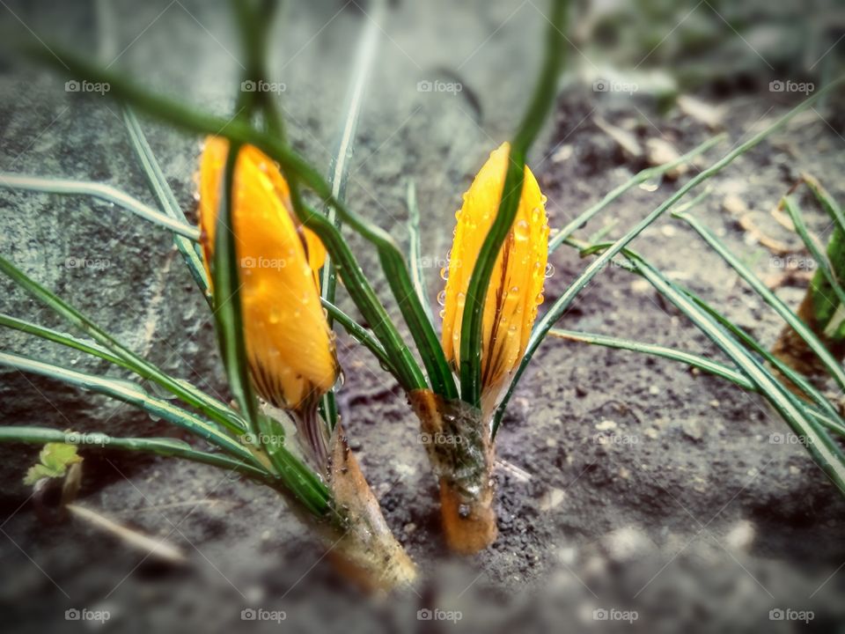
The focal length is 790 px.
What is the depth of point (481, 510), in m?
0.115
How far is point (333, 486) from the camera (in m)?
0.105
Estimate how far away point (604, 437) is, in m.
0.141
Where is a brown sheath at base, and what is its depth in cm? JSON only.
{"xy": [362, 527], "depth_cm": 10.8}
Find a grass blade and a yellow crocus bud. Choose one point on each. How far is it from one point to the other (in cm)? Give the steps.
Grass blade: pixel (309, 218), depth ≈ 8.6 cm
Yellow crocus bud: pixel (273, 276), depth ≈ 8.7 cm
Difference in the image plane ≈ 0.8 cm
Depth difference = 8.7 - 8.6 = 0.1 cm
Total distance = sqrt(difference in the image plane^2 + depth difference^2) = sqrt(0.8^2 + 0.1^2) = 0.8 cm
